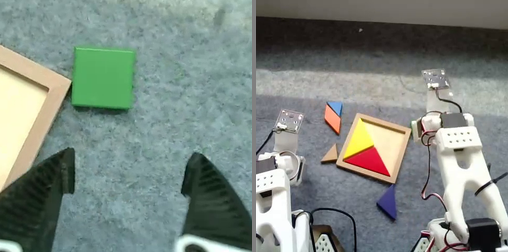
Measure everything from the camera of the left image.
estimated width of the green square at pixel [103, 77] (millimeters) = 35
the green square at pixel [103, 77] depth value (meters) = 0.161
